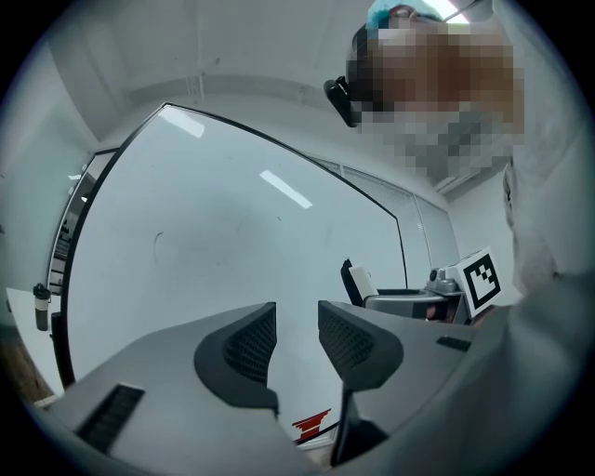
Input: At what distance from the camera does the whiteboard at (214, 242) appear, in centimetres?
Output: 23.9cm
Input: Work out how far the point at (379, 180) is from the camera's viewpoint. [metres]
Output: 1.301m
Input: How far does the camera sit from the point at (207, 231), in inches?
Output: 9.3in
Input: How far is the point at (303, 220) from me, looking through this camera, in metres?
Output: 0.363m
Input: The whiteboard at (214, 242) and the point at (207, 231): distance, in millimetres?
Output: 23mm
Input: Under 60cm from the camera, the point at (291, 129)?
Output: no
